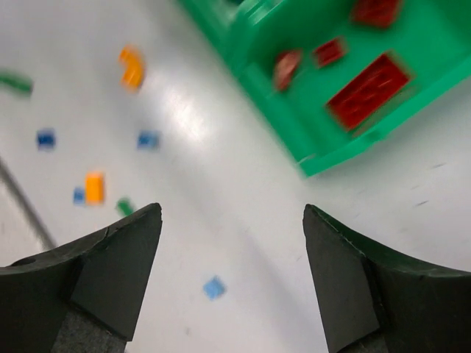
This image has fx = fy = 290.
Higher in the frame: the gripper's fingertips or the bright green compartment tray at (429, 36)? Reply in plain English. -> The bright green compartment tray at (429, 36) is higher in the frame.
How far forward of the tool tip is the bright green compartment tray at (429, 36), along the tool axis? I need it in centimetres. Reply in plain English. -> The forward distance from the fingertips along the tool axis to the bright green compartment tray is 16 centimetres.
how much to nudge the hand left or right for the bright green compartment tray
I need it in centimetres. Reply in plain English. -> The lateral shift required before the jaws line up with the bright green compartment tray is 16 centimetres right.
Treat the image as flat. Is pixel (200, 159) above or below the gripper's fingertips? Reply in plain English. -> In the image, pixel (200, 159) is above the gripper's fingertips.
